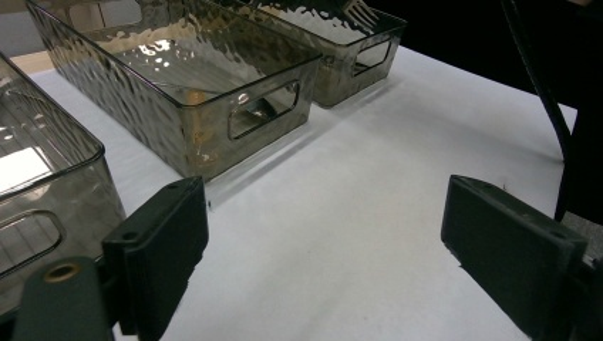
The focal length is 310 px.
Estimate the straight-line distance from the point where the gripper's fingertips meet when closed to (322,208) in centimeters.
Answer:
14.1

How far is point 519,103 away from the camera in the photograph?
450 mm

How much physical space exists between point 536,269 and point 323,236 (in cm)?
17.2

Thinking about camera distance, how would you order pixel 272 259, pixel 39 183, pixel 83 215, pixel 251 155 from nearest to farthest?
1. pixel 39 183
2. pixel 83 215
3. pixel 272 259
4. pixel 251 155

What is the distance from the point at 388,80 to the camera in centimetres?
44.2

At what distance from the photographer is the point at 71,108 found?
0.30m

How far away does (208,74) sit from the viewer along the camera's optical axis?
37.8 cm

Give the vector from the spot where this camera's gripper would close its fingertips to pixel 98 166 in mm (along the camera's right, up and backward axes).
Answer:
(-115, 10, -47)

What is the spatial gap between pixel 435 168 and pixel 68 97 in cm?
38.1

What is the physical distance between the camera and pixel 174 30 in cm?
42.1

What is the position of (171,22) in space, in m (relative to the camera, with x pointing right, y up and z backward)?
(-0.176, 0.202, -0.414)

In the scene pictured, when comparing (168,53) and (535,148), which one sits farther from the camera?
(168,53)

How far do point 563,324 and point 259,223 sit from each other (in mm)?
190

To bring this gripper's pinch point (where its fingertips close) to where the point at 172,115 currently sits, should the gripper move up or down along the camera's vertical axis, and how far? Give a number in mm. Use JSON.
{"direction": "up", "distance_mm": 46}

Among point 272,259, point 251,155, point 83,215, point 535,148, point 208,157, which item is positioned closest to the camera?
point 83,215

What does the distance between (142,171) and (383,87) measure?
1.041 ft

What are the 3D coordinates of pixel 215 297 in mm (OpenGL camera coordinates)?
(-53, -78, -189)

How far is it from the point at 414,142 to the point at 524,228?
0.28 m

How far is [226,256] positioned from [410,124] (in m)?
0.26

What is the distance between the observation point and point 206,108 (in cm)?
20.7

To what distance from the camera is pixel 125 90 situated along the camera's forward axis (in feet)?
0.80

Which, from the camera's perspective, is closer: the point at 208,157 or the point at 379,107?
the point at 208,157

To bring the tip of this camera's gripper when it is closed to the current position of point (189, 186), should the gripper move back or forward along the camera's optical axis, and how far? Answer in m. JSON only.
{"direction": "back", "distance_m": 0.025}

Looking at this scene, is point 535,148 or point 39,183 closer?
point 39,183

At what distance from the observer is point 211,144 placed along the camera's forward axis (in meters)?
0.23

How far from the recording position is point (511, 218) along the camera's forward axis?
7.2 cm

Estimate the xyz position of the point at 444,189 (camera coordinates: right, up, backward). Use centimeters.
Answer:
(13.4, -1.7, -28.9)
